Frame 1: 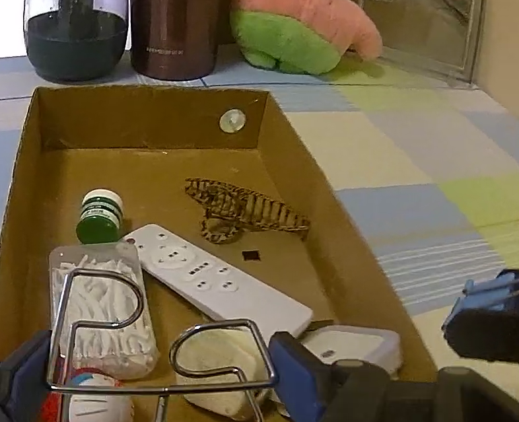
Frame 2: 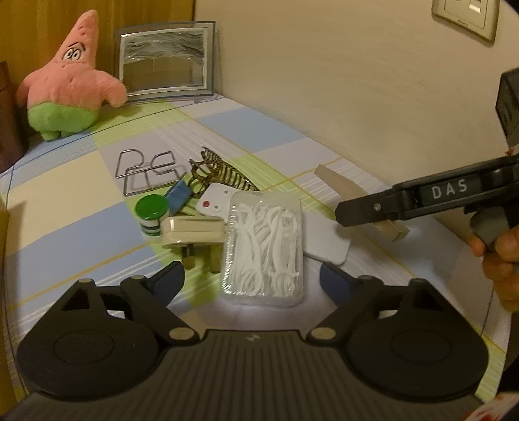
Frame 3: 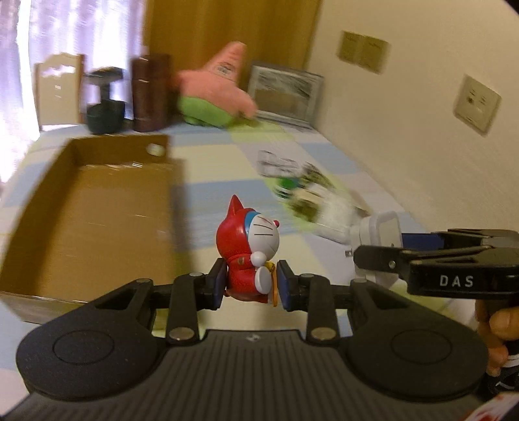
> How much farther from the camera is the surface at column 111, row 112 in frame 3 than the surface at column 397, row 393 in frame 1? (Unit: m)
0.395
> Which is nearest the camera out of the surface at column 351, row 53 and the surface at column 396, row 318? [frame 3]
surface at column 396, row 318
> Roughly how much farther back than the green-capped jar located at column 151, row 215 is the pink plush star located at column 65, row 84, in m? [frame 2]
0.080
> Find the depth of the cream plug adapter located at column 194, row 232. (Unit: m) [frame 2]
0.170
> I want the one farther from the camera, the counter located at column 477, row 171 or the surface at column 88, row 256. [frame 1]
counter located at column 477, row 171
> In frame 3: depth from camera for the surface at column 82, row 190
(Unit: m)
0.348
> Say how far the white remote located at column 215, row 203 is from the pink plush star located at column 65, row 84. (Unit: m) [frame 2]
0.335
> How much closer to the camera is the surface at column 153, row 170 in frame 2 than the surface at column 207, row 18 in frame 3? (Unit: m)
0.219
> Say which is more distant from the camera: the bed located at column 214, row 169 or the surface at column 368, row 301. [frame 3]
bed located at column 214, row 169
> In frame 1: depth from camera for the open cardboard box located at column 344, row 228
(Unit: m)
0.325
